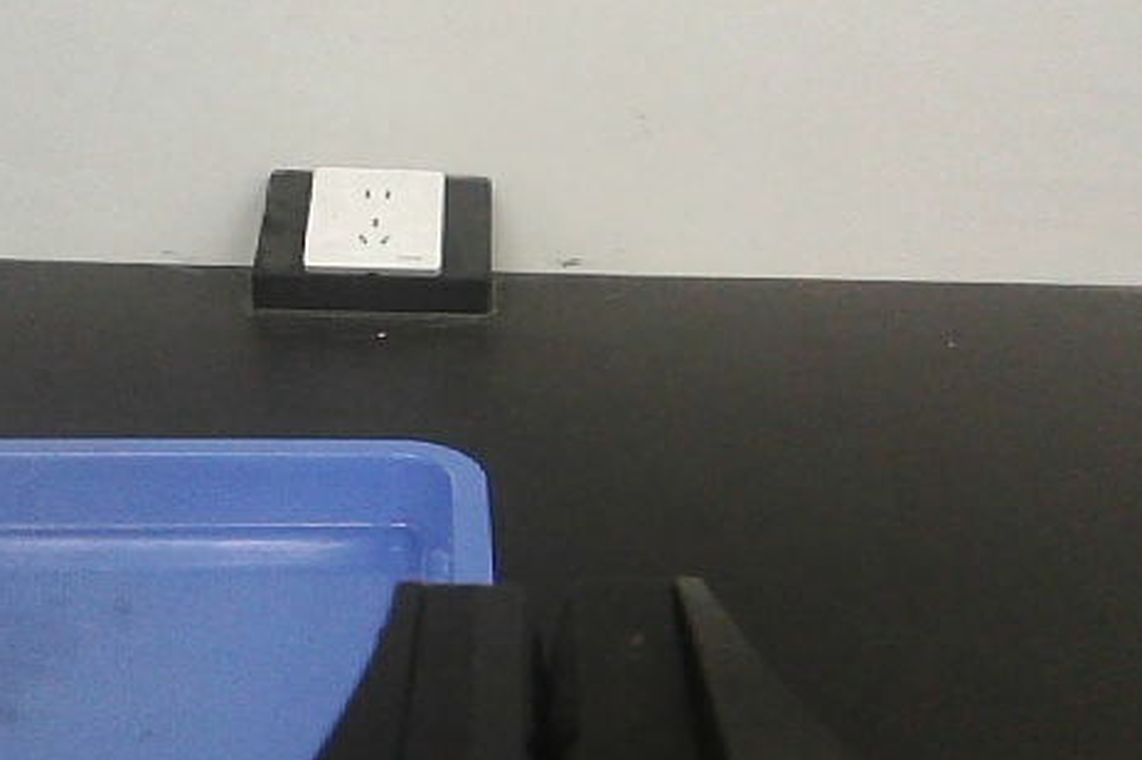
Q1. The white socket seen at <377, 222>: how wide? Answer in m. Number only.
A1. 0.088

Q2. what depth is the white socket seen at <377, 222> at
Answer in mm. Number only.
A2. 781

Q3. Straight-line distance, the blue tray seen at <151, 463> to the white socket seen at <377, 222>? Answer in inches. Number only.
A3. 12.4

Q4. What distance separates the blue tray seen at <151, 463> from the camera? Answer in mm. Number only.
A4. 499

